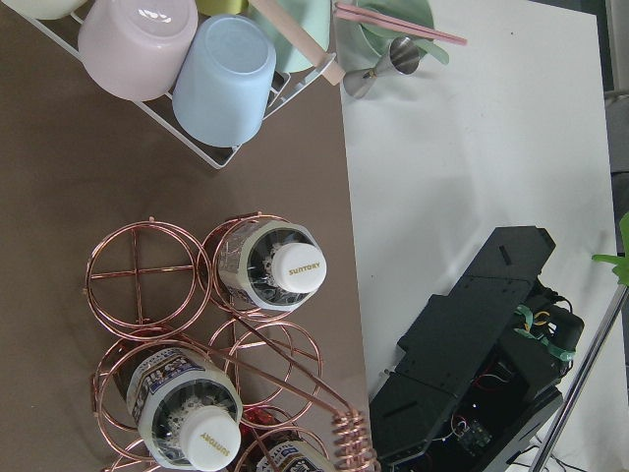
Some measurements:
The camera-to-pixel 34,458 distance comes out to 39 cm.
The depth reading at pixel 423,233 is 71 cm.
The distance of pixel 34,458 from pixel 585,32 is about 111 cm.
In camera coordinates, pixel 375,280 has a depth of 66 cm.
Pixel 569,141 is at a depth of 88 cm.
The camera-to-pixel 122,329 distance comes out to 42 cm.
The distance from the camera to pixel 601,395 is 92 cm.
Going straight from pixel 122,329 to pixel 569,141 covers 85 cm.
